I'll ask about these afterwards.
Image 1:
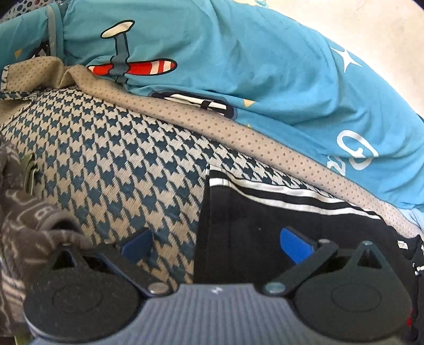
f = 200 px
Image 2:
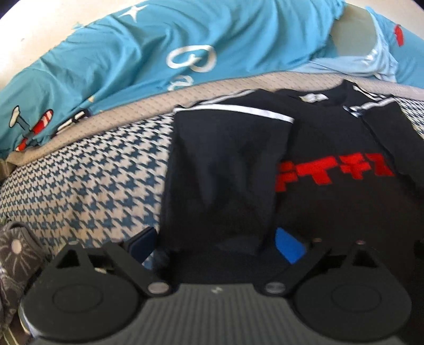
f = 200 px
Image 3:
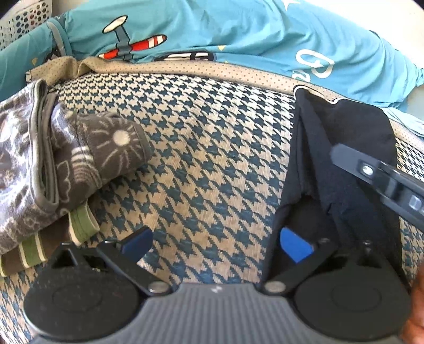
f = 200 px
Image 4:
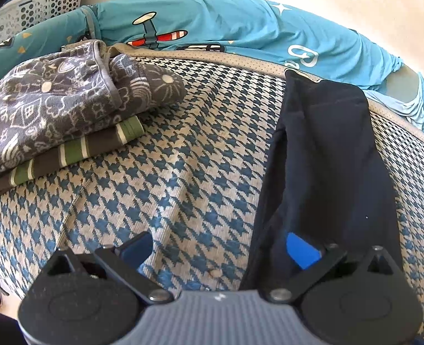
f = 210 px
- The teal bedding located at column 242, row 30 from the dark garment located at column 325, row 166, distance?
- approximately 35.5 centimetres
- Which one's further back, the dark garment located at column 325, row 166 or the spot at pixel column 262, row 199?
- the dark garment located at column 325, row 166
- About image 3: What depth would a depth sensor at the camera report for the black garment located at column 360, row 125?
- approximately 21.4 centimetres
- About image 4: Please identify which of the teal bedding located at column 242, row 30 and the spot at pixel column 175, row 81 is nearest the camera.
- the spot at pixel column 175, row 81
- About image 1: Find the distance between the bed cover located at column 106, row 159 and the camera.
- approximately 17.5 centimetres
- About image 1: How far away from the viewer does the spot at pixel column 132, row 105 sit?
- approximately 22.5 centimetres
